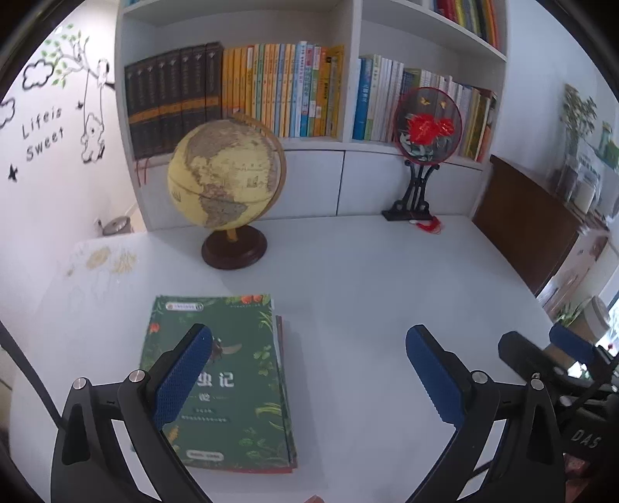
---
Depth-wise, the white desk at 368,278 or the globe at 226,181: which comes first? The globe
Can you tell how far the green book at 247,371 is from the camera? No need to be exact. Approx. 232mm
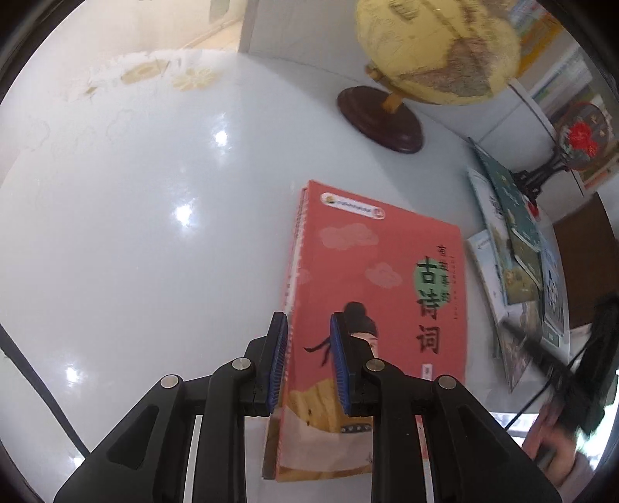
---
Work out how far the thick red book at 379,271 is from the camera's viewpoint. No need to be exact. Approx. 172mm
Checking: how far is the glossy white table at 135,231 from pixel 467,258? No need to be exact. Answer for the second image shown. Approx. 343mm
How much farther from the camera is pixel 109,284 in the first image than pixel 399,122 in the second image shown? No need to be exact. 103mm
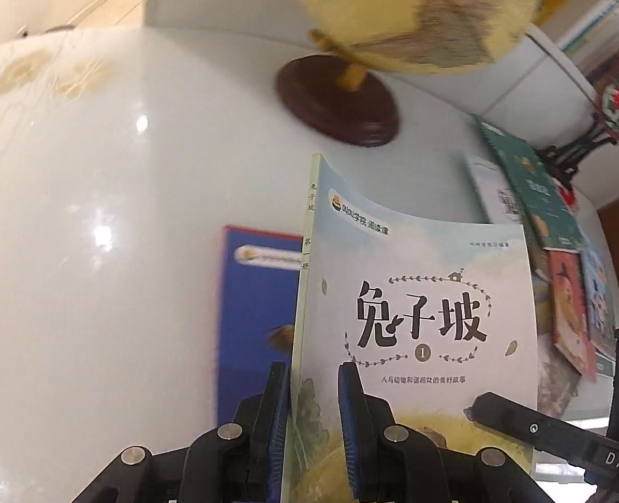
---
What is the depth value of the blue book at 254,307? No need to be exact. Approx. 178mm
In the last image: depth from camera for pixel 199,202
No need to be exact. Approx. 198mm
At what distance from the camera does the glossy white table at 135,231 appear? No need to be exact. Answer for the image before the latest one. Approx. 152mm
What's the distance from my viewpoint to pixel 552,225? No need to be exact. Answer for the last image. Approx. 336mm
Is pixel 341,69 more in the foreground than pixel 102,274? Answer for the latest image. No
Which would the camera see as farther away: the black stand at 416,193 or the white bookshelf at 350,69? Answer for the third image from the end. The black stand
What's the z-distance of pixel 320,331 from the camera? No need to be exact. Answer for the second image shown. Approx. 146mm
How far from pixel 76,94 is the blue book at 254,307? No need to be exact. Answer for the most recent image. Approx. 249mm
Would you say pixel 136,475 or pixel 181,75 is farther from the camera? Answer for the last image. Pixel 181,75
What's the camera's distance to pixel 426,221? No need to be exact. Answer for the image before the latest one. Approx. 201mm
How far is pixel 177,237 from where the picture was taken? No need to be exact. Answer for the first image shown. Approx. 494mm
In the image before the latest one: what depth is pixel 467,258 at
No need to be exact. Approx. 241mm
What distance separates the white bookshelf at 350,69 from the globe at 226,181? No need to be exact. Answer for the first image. Approx. 340mm
